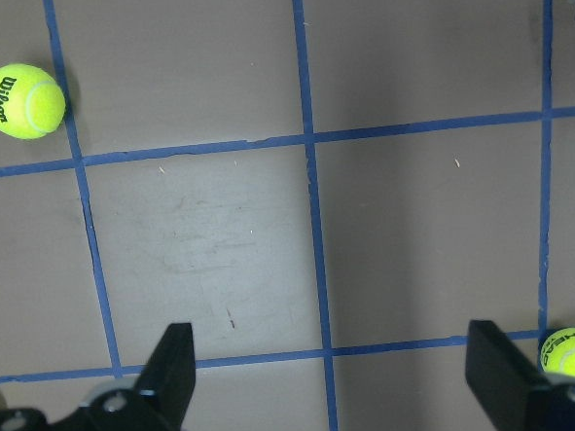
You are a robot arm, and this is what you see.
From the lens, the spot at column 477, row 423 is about 20.6 in away.
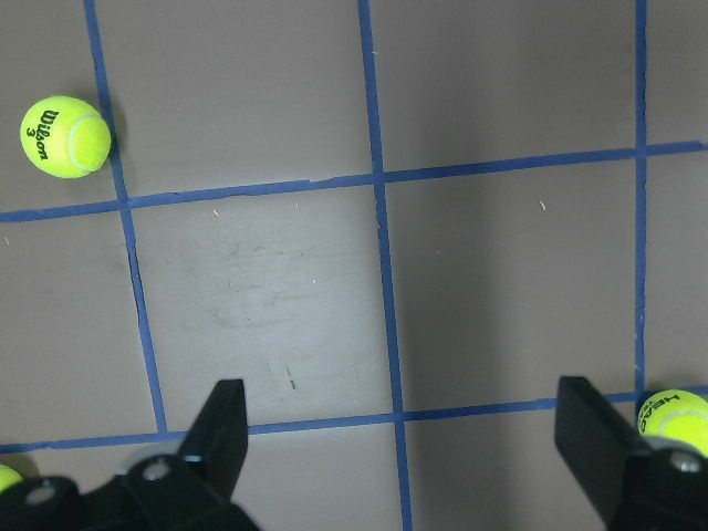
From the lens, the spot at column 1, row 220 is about 19.1 in away.
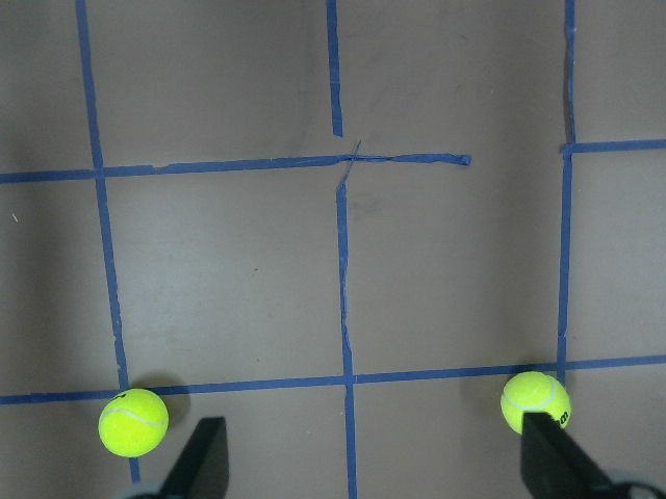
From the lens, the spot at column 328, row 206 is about 19.9 in away.
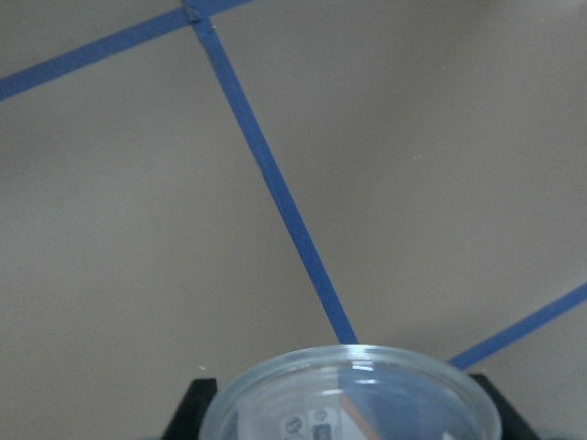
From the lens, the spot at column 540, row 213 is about 12.1 in away.
